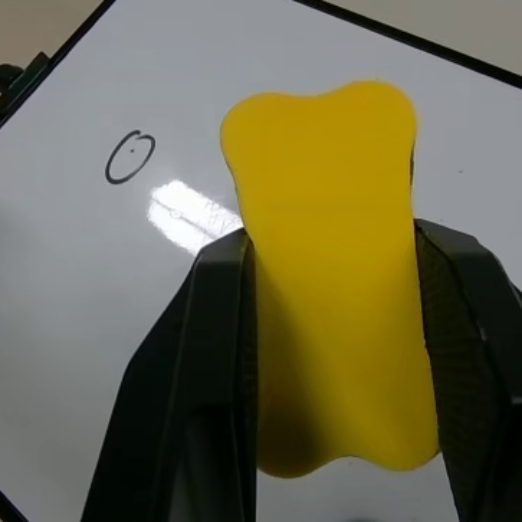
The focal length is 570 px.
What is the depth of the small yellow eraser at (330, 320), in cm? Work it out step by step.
Actual size ≈ 6.2 cm
Opposite edges: (316, 95), (340, 457)
Apparent size = √((340 − 316)² + (457 − 95)²) = 363 px
Distance from the camera = focal length × actual size ÷ apparent size = 570 × 6.2 ÷ 363 = 9.7 cm
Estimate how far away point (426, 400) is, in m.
0.086
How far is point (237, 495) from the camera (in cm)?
6.6
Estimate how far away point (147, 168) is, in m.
0.202
